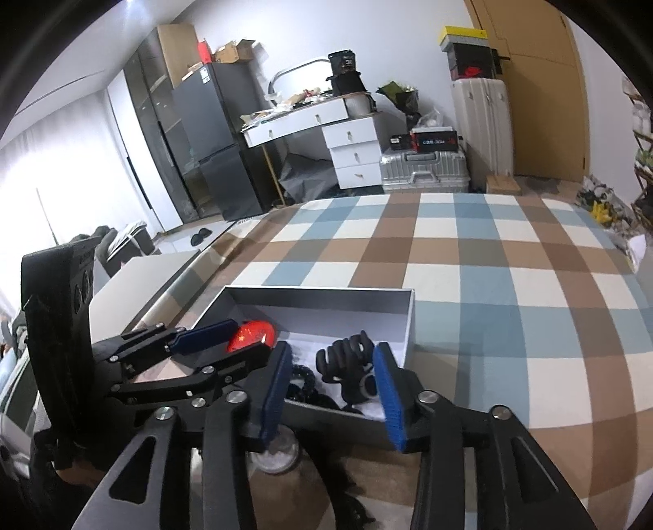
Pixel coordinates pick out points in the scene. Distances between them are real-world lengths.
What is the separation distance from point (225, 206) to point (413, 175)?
1.635 metres

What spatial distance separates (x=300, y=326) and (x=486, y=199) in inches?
15.52

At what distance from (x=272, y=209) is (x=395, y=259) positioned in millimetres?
1901

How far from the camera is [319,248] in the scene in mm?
380

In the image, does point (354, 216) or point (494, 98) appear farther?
point (494, 98)

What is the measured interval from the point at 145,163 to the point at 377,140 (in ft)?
8.279

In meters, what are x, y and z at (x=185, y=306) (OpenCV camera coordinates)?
(-0.235, 0.037, 0.350)

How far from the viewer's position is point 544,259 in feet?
0.762

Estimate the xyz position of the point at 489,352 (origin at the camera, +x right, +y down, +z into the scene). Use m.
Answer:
(0.130, 0.058, 0.176)

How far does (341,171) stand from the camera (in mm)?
1565

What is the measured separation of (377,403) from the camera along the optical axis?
0.569ft

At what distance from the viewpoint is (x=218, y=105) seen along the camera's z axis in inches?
54.17

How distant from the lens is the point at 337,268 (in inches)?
12.84

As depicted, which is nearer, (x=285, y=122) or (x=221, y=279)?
(x=221, y=279)

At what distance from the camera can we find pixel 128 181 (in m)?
2.150

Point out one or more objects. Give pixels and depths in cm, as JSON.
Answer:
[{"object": "red round badge", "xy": [253, 332], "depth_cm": 18.2}, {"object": "grey lid", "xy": [135, 281], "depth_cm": 40.6}, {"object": "grey open box", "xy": [410, 322], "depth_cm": 14.8}]

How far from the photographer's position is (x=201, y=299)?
1.169 feet

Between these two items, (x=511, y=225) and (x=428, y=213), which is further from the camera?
(x=428, y=213)
